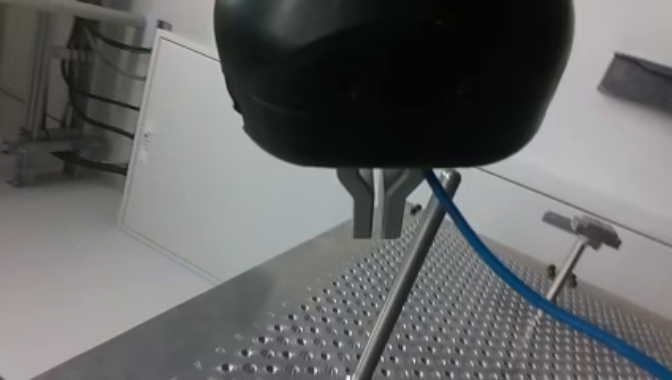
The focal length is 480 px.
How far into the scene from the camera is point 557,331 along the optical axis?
502mm

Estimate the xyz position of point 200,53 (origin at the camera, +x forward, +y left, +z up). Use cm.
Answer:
(145.1, 42.4, 45.7)

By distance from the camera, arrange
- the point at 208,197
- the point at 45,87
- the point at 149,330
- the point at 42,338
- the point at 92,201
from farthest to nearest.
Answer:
the point at 92,201, the point at 45,87, the point at 208,197, the point at 42,338, the point at 149,330

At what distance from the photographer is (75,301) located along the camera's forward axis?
4.229 feet

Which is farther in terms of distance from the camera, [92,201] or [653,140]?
[92,201]

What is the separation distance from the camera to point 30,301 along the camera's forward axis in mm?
1234

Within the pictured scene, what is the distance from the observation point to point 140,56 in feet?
5.998

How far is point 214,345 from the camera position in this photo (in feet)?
1.008

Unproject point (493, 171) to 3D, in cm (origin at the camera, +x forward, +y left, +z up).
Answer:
(115.5, -36.4, 8.0)

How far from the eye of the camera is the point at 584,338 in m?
0.508

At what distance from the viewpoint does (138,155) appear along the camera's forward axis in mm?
1632

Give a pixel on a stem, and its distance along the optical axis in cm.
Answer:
[568,268], 54.8 cm

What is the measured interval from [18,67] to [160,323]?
7.749 feet

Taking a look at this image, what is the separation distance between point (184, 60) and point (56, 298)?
2.522ft

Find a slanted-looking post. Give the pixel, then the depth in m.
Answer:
[401,285], 0.285 m

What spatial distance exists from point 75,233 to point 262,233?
0.639 metres

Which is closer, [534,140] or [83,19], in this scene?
[534,140]

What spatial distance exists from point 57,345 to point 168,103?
0.777 meters

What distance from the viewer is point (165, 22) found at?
5.818ft
